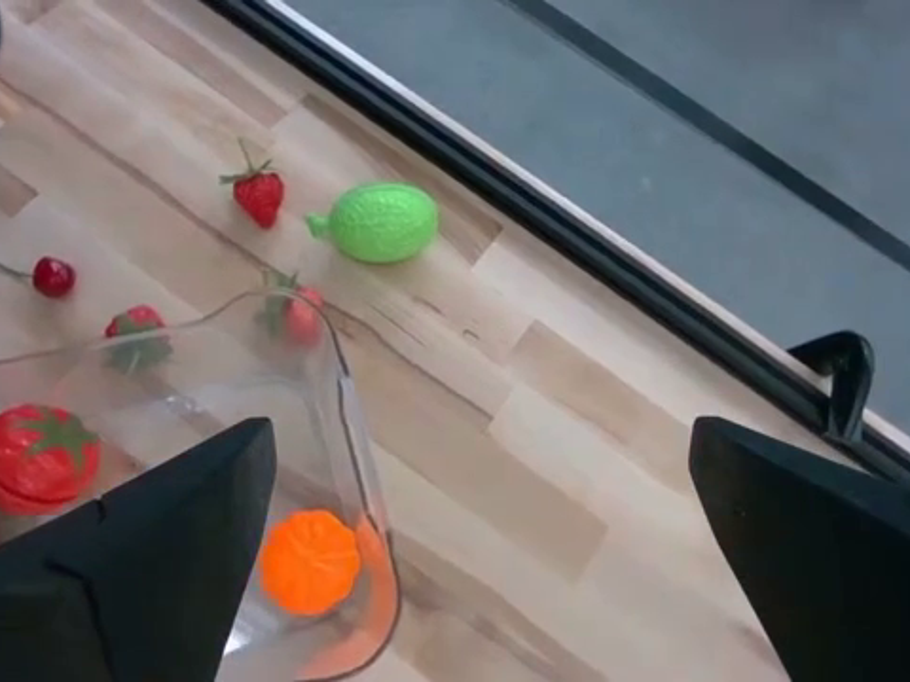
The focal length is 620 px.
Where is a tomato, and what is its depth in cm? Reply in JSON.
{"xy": [35, 448], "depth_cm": 29.4}
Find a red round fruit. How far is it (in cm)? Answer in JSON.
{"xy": [52, 271], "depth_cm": 35.5}
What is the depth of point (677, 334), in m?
0.431
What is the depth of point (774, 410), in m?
0.429
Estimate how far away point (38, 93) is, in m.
0.411
